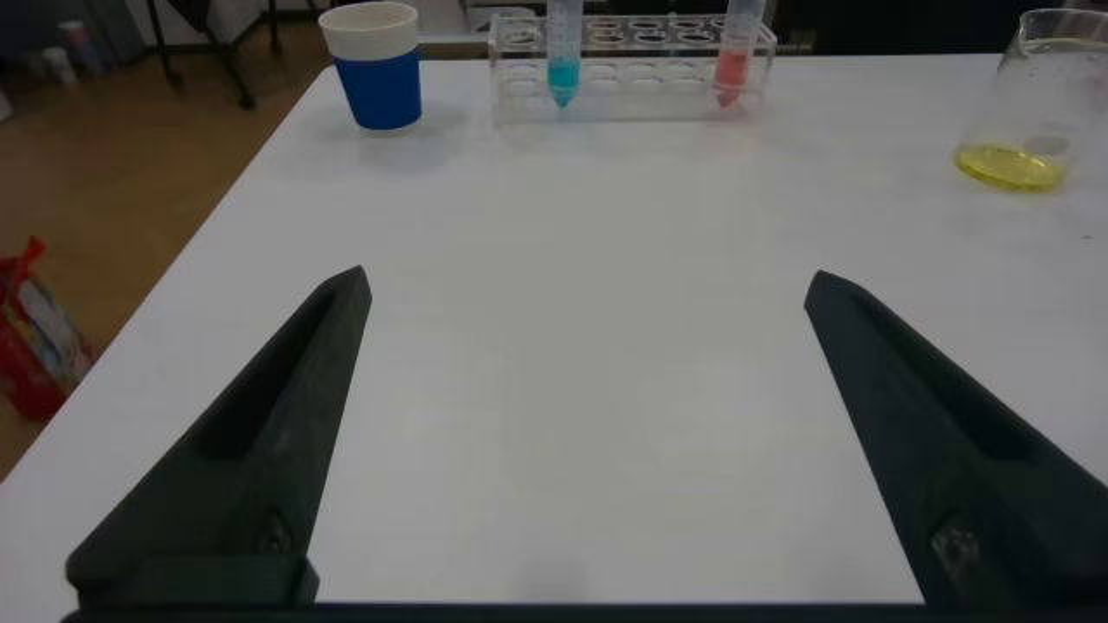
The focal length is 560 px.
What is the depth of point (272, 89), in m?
2.377
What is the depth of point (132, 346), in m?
0.308
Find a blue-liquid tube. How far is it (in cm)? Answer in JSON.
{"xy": [563, 87], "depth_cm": 47.8}
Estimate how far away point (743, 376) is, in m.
0.290
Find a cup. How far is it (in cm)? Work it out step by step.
Position in the image: (383, 63)
Edges: (337, 68), (418, 64)
Apparent span = sqrt((418 - 337)^2 + (68 - 64)^2) = 81 px
True span ≈ 6.4 cm
Depth = focal length * true span / apparent span = 560 * 6.4 / 81 = 44.2 cm
